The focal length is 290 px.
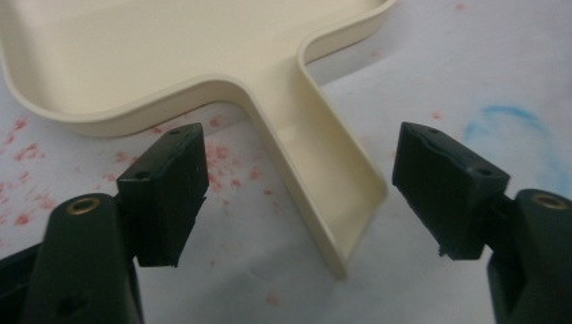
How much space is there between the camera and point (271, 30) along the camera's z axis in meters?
0.145

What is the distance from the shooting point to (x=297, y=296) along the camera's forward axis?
0.104m

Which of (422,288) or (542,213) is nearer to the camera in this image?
(542,213)

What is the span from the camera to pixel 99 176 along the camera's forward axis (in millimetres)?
116

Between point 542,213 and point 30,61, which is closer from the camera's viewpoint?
point 542,213

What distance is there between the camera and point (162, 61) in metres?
0.136

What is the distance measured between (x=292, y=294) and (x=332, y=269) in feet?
0.056

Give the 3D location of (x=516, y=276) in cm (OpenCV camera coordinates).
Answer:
(5.0, 2.5, 6.3)

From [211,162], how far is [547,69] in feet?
0.554

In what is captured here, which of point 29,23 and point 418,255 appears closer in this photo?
point 418,255

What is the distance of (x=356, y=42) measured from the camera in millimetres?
145

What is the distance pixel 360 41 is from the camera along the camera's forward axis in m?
0.145

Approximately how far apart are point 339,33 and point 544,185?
0.359ft

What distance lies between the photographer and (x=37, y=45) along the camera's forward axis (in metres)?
0.136

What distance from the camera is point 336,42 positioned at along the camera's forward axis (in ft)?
0.449

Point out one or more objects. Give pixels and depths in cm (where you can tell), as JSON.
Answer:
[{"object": "cream dustpan", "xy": [167, 61], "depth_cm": 13.6}, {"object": "blue scribbled ring", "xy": [507, 124]}]

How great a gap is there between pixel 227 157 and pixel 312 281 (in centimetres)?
5.8

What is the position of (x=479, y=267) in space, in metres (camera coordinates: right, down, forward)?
(0.073, 0.040, 0.110)
